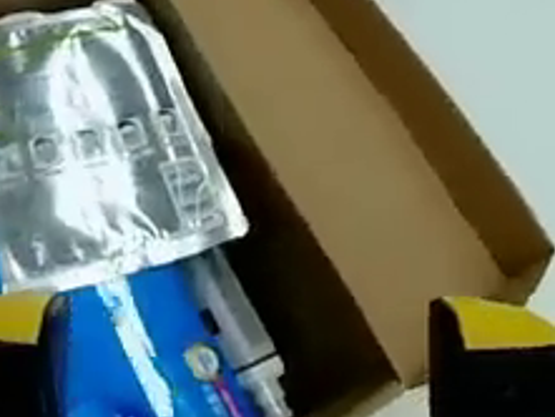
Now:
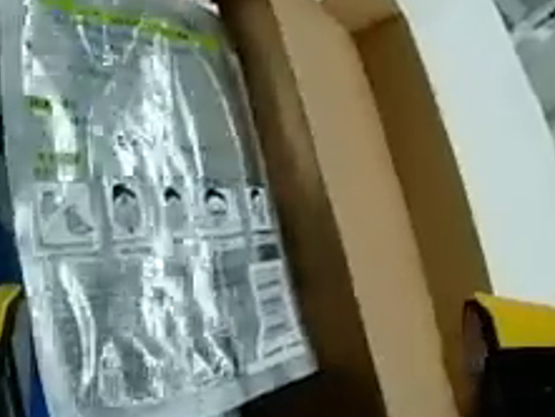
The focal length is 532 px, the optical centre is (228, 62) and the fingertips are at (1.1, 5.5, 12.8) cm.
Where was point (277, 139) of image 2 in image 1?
[189, 67]
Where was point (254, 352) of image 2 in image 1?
[173, 225]
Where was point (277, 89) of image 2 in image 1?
[178, 33]
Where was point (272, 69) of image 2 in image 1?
[177, 24]
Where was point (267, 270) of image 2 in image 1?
[180, 164]
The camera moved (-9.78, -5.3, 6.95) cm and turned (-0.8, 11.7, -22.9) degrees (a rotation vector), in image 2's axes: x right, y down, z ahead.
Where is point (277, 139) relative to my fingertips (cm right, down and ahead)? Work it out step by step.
In image 1: (189, 67)
Lens distortion: small
With the camera's turn undone = (189, 67) rotated by (0.8, -11.7, 22.9) degrees = (82, 22)
Shift in x = 82 - 277 = -195 px
Pixels from centre = 82 - 228 = -146 px
Depth = (focal length · move right - pixels from centre · move ahead) / shift = (532 · (-9.78) - (-146) · 6.95) / (-195) = (-5202.96 - (-1014.7)) / (-195) = -4188.26 / (-195) = 21.5 cm
Right of the camera = (x - centre x) · depth / focal length = (277 - 228) · 21.5 / 532 = 2.0 cm
Down from the camera = (y - centre y) · depth / focal length = (139 - 62) · 21.5 / 532 = 3.1 cm
From the fingertips = (right, down, depth) - fingertips = (2.0, 3.1, 21.5) - (1.1, 5.5, 12.8) = (0.9, -2.4, 8.7) cm
If I closed now, would that point be between the fingertips? no
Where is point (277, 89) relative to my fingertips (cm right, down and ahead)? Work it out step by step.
In image 1: (178, 33)
Lens distortion: small
With the camera's turn undone = (178, 33) rotated by (0.8, -11.7, 22.9) degrees = (85, -15)
Shift in x = 85 - 277 = -192 px
Pixels from centre = 85 - 228 = -143 px
Depth = (focal length · move right - pixels from centre · move ahead) / shift = (532 · (-9.78) - (-143) · 6.95) / (-192) = (-5202.96 - (-993.85)) / (-192) = -4209.11 / (-192) = 21.9 cm
Right of the camera = (x - centre x) · depth / focal length = (277 - 228) · 21.9 / 532 = 2.0 cm
Down from the camera = (y - centre y) · depth / focal length = (89 - 62) · 21.9 / 532 = 1.1 cm
From the fingertips = (right, down, depth) - fingertips = (2.0, 1.1, 21.9) - (1.1, 5.5, 12.8) = (0.9, -4.4, 9.1) cm
If I closed now, would that point be between the fingertips? no
